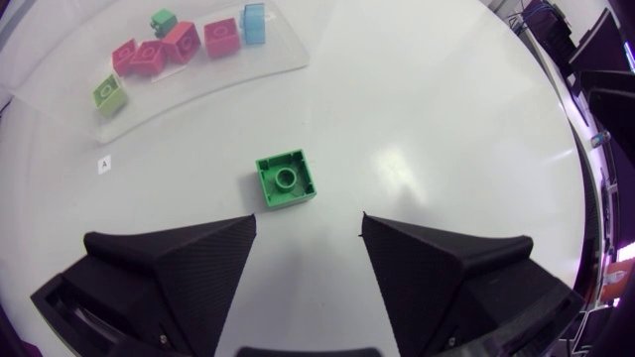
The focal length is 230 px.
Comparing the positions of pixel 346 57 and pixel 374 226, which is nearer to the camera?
pixel 374 226

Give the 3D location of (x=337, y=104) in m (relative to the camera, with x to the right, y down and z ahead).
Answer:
(0.026, -0.049, 0.189)

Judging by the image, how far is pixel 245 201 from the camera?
0.154 meters

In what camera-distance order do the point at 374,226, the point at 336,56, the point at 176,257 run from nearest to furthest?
1. the point at 176,257
2. the point at 374,226
3. the point at 336,56

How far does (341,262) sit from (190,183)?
4.93 inches

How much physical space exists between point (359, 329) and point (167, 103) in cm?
24.8

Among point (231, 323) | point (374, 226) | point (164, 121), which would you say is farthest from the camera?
point (164, 121)

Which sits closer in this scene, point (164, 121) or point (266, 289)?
point (266, 289)

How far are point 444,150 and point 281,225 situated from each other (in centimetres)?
16.6

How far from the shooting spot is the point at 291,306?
13.4 cm

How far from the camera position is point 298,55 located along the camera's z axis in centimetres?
20.3

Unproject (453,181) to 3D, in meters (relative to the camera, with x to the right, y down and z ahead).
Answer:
(0.138, 0.019, 0.181)

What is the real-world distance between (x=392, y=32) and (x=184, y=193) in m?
0.289

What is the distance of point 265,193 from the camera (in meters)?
0.135

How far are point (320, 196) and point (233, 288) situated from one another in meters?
0.095

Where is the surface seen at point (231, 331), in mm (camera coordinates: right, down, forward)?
(-55, 123, 121)

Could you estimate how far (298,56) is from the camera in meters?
0.202

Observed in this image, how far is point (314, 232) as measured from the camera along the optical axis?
153 mm

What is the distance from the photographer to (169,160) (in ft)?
0.511

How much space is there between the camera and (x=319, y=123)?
0.594 ft

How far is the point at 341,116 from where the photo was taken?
0.609 feet

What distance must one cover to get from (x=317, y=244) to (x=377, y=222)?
0.074 metres

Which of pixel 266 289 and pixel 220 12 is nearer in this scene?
pixel 266 289
